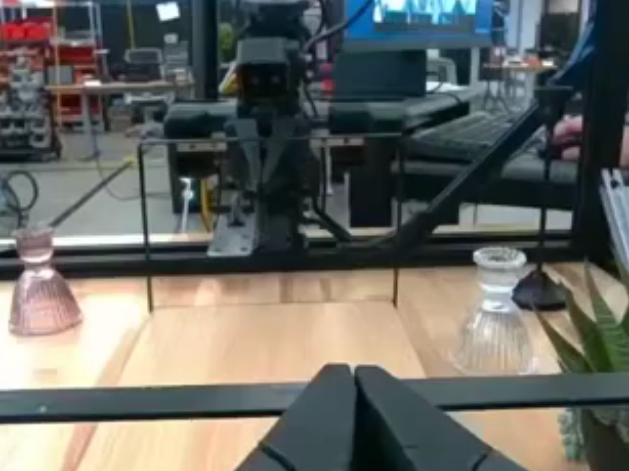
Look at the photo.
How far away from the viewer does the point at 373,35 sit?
~104.7 centimeters
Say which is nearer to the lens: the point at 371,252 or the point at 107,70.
The point at 371,252
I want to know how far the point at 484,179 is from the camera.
~75.4 centimeters
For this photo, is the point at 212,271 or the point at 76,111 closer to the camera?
The point at 212,271
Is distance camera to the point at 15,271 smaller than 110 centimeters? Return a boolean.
True
